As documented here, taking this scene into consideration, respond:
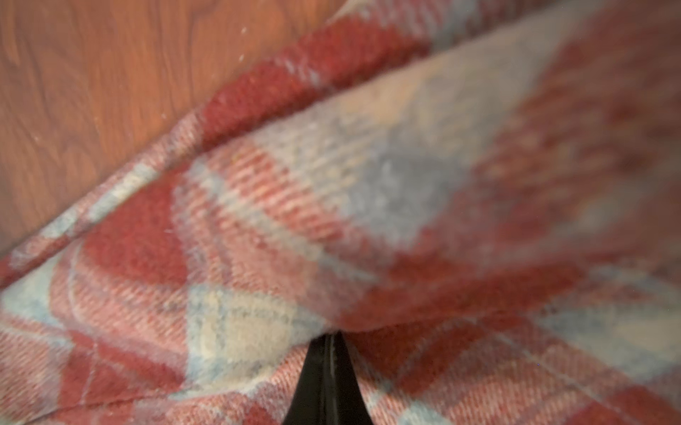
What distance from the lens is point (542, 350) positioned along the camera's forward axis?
0.075 metres

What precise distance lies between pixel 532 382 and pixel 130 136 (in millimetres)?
162

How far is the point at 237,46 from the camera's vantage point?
7.7cm

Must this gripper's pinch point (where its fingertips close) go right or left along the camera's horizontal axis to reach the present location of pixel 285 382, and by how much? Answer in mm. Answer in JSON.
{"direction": "left", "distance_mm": 20}

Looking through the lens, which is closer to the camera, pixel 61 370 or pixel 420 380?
pixel 420 380

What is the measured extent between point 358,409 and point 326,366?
0.017m

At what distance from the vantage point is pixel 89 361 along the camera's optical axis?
4.37 inches

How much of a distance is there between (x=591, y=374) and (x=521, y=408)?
2.2 cm

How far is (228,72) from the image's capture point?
79 mm

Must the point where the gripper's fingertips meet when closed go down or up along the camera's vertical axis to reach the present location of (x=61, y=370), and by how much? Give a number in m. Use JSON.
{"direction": "down", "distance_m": 0.022}

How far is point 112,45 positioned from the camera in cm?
8.4

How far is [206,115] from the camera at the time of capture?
0.266ft

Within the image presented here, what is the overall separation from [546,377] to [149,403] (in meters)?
0.162

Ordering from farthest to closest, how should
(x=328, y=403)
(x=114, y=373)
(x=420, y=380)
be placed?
1. (x=114, y=373)
2. (x=420, y=380)
3. (x=328, y=403)

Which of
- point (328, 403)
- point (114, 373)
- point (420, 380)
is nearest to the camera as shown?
point (328, 403)

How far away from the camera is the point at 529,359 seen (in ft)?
0.250

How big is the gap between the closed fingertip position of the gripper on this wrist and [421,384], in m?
0.033

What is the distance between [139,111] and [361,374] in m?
0.123

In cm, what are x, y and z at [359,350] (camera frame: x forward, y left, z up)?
(9.1, -1.0, -5.0)

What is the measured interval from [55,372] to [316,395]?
0.143 metres

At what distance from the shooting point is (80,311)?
0.093 meters

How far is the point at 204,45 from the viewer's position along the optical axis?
3.10 inches

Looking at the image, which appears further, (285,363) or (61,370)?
(61,370)

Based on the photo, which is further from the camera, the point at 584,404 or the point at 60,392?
the point at 60,392

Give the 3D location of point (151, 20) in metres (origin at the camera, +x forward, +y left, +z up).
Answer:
(0.079, 0.060, 0.059)

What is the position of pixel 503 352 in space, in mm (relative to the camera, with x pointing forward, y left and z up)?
(78, -56, -43)

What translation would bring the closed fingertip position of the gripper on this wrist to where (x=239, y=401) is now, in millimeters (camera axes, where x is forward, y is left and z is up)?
(9, 42, -27)
